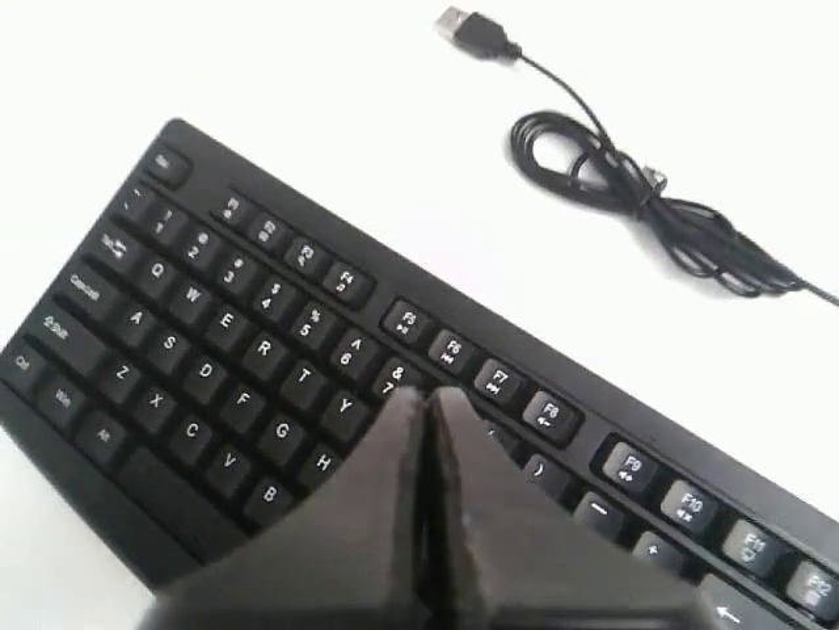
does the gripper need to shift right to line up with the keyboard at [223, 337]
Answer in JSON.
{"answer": false}
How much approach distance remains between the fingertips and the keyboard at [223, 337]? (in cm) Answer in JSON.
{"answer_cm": 12.1}
